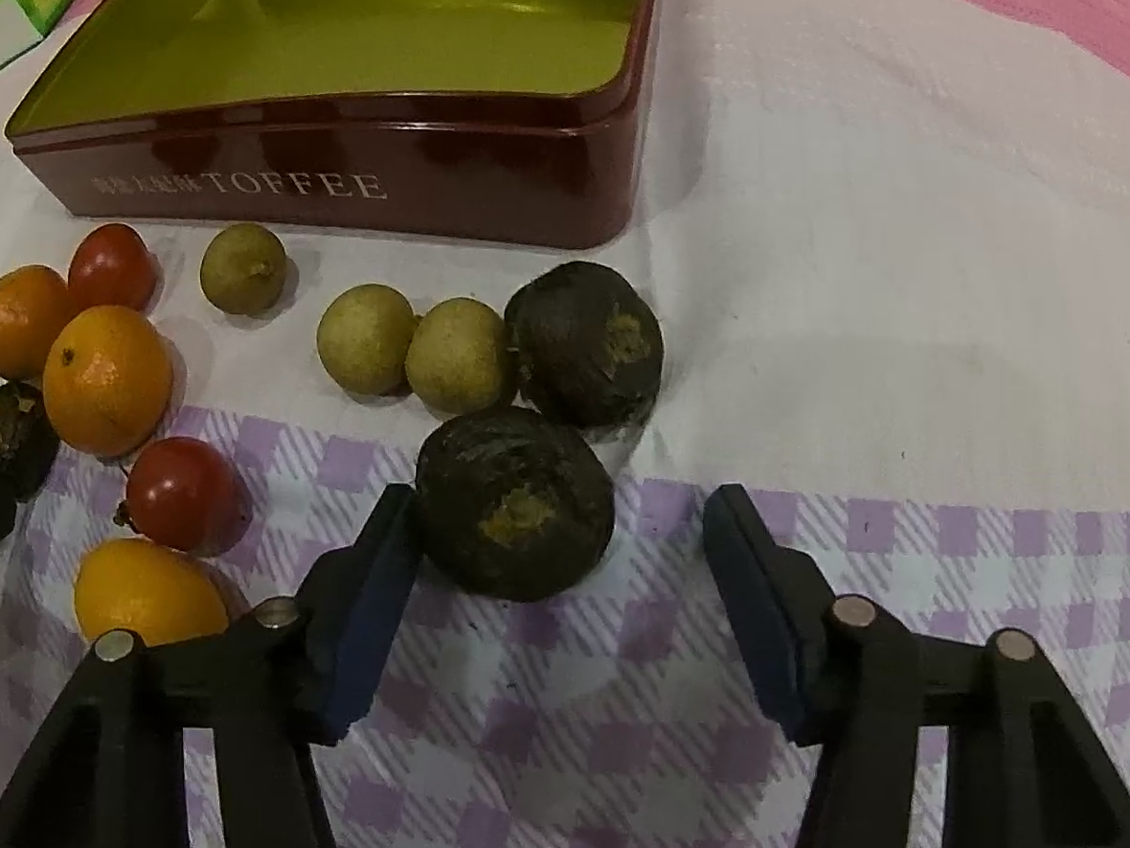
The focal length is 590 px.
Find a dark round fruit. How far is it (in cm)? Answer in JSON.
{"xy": [515, 497], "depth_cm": 10.8}
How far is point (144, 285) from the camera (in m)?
0.15
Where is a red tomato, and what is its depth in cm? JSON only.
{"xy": [111, 263], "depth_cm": 14.0}
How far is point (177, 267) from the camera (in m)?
0.16
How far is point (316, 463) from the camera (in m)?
0.13
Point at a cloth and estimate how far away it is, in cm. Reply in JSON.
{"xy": [967, 268], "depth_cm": 14.7}
